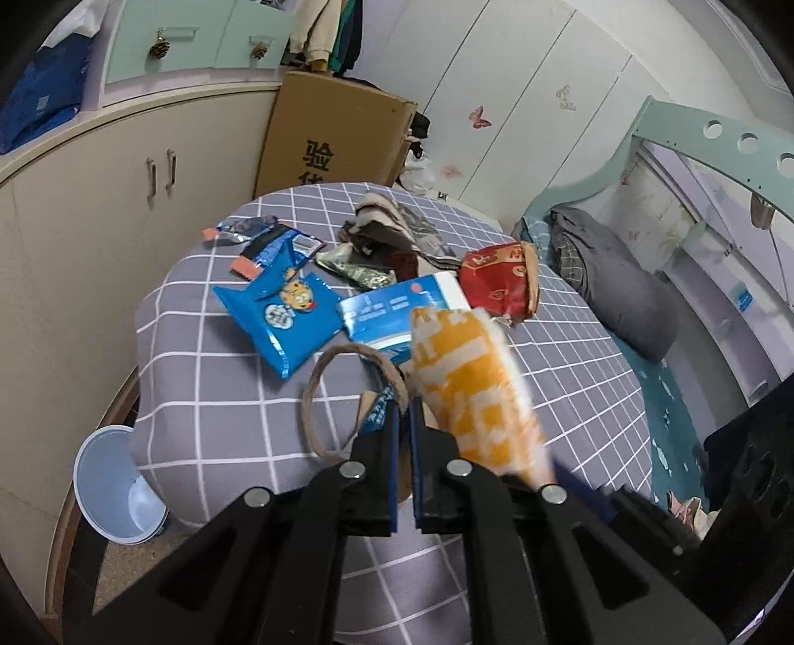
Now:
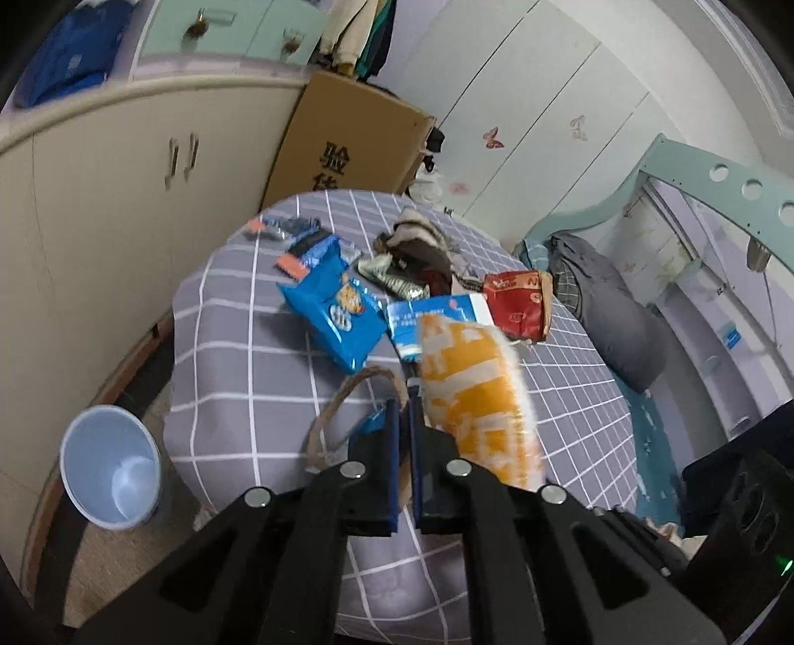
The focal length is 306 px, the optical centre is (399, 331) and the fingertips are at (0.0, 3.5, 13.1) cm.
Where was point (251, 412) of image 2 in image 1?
[196, 418]
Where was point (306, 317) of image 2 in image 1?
[236, 319]
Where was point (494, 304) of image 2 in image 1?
[472, 282]
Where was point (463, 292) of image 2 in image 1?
[429, 273]
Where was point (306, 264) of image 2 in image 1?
[259, 264]
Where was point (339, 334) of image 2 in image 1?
[272, 333]
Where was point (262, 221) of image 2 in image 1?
[218, 227]
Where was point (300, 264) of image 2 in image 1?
[254, 265]
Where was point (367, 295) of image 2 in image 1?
[325, 288]
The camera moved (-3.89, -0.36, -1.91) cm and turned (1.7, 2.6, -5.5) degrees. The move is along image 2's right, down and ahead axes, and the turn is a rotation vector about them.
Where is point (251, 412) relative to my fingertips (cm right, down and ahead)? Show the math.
Same point in image 1: (196, 418)
Lens distortion: too large to triangulate
Depth ~ 14.5 cm
Right of the camera ~ -7.9 cm
Down from the camera ~ 4.3 cm
Offset = (right, down, depth) - fingertips = (-7.9, 4.3, 14.5) - (0.0, 3.5, 13.1) = (-7.9, 0.8, 1.4) cm
If I closed now, would that point be between the fingertips? no
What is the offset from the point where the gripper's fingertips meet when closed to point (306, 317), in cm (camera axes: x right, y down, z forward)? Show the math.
Same point in image 1: (236, 319)
Lens distortion: too large to triangulate
Depth ~ 16.9 cm
Right of the camera ~ -5.3 cm
Down from the camera ~ -0.8 cm
Offset = (right, down, depth) - fingertips = (-5.3, -0.8, 16.9) - (0.0, 3.5, 13.1) = (-5.3, -4.3, 3.8) cm
If I closed now, would that point be between the fingertips? no
